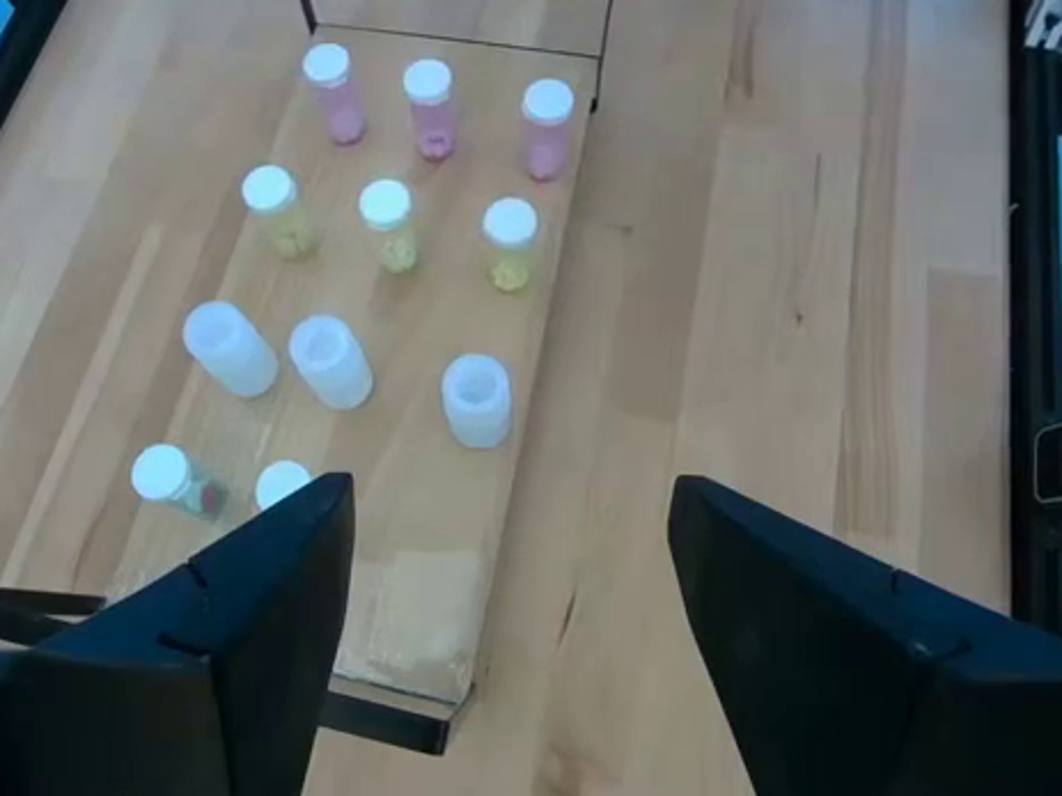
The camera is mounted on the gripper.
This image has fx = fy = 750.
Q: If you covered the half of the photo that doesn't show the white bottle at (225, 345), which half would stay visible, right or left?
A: Left
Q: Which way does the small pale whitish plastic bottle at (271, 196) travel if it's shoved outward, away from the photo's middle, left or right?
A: Left
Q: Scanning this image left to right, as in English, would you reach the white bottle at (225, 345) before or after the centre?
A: Before
